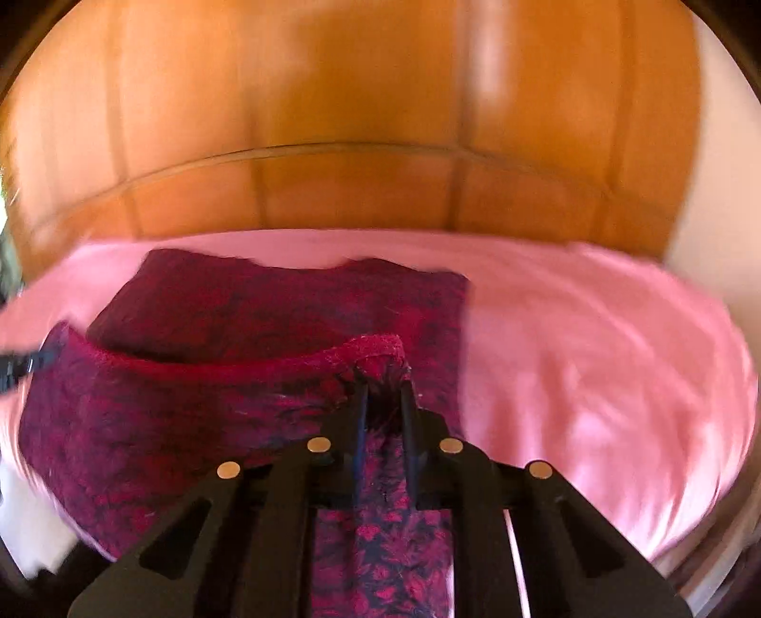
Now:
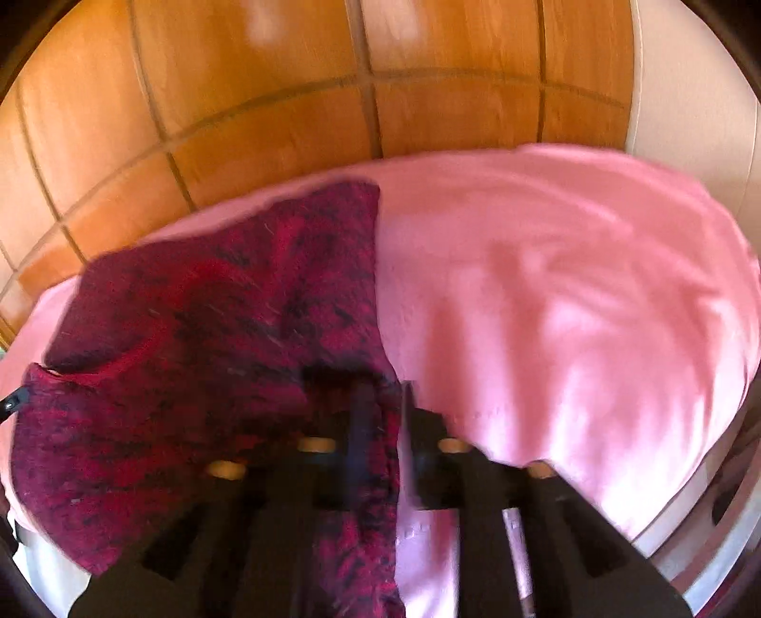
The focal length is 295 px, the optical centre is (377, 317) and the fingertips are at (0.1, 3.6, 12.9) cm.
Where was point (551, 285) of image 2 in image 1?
[580, 397]
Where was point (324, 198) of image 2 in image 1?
[432, 287]
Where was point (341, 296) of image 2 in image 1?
[439, 383]
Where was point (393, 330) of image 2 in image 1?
[467, 414]
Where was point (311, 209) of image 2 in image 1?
[424, 297]
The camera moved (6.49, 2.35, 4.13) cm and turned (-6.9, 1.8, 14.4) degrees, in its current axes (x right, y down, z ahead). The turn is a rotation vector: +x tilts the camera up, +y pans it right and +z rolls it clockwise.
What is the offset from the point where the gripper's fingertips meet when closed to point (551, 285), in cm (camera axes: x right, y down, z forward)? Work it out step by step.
Same point in image 1: (580, 397)
Lens distortion: too large to triangulate
Estimated depth ≈ 19.4 cm
Right of the camera ≈ 13.1 cm
Down from the camera ≈ -2.4 cm
From the fingertips = (right, down, depth) - fingertips = (13.1, -2.4, 19.4) - (0.1, 3.6, 12.9) = (13.0, -6.0, 6.5) cm
Would the fingertips close on that exact spot? no
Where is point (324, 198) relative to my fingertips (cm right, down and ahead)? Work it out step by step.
Same point in image 1: (432, 287)
Lens distortion: small
Corrected for the turn = (432, 287) rotated by (6.9, -1.8, -14.4) degrees = (410, 239)
Shift in x = 410 - 324 = 86 px
Pixels from centre = 410 - 377 = 33 px
Depth = (focal length × move right - pixels from centre × move ahead) / shift = (295 × 6.49 - 33 × 4.13) / 86 = (1914.55 - 136.29) / 86 = 1778.26 / 86 = 20.7 cm
Right of the camera ≈ -4.0 cm
Down from the camera ≈ -8.9 cm
From the fingertips = (right, down, depth) - fingertips = (-4.0, -8.9, 20.7) - (0.1, 3.6, 12.9) = (-4.1, -12.5, 7.8) cm
Would the fingertips close on that exact spot? no
